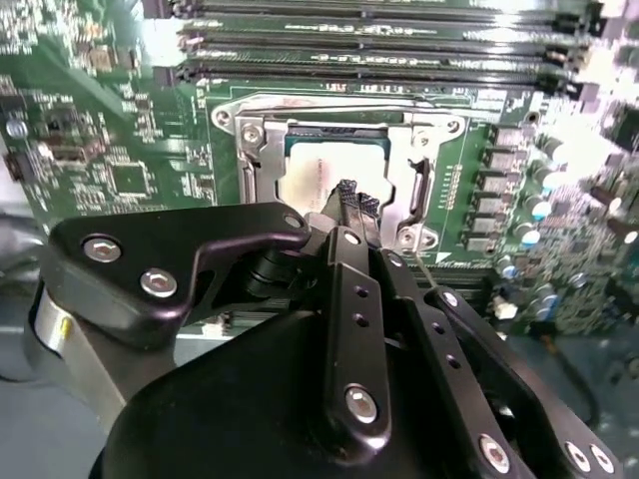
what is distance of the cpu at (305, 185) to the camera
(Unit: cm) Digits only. 16.9
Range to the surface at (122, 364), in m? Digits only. 0.066
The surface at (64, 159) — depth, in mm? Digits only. 159
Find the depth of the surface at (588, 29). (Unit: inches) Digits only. 5.2
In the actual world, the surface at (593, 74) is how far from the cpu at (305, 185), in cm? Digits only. 11.2
